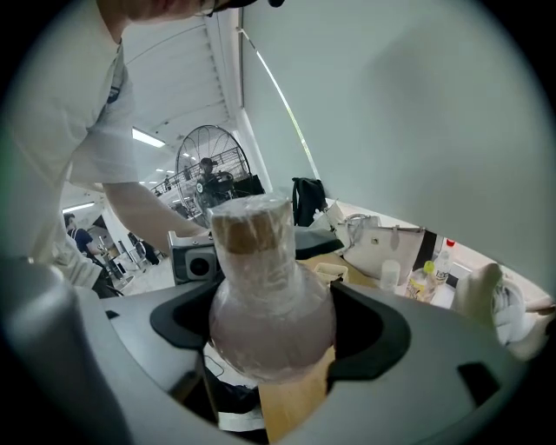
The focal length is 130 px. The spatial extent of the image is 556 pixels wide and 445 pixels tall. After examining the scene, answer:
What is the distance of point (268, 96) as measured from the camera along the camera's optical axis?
1.06 meters

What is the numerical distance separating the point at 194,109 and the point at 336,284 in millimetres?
3512

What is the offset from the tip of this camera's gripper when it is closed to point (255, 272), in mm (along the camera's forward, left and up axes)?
(-30, 6, 20)

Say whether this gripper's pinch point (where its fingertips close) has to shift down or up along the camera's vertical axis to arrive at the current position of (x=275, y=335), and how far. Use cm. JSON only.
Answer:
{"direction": "down", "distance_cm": 2.3}

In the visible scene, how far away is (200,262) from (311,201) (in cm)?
100.8

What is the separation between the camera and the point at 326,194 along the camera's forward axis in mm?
1025

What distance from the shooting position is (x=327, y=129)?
646 millimetres

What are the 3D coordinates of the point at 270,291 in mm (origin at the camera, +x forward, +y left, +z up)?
(79, 4, -47)

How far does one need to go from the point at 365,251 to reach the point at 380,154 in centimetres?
40.8

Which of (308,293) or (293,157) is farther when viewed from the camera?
(293,157)

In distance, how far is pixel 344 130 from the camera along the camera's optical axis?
538 millimetres

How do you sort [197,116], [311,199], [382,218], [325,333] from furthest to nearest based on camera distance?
1. [197,116]
2. [311,199]
3. [382,218]
4. [325,333]

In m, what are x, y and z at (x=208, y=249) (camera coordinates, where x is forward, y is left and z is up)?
(0.121, 0.067, -0.031)

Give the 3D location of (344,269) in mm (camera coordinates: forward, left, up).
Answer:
(428, -244, -184)

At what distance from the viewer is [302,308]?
0.259 feet

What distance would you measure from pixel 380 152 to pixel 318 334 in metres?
0.61

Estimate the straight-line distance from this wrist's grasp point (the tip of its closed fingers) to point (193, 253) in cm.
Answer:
7.4

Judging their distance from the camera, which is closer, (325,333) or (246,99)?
(325,333)

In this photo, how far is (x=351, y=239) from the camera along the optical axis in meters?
0.54

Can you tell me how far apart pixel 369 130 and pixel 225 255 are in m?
0.64

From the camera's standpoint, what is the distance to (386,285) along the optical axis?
1.245ft

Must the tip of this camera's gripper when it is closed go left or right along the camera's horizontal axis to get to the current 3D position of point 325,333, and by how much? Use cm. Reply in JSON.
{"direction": "right", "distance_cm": 4.2}

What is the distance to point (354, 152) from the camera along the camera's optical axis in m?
0.56

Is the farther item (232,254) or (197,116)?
(197,116)

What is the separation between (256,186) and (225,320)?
1.71 meters

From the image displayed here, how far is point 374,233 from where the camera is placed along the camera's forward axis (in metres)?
0.46

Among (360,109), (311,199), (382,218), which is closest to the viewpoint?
(360,109)
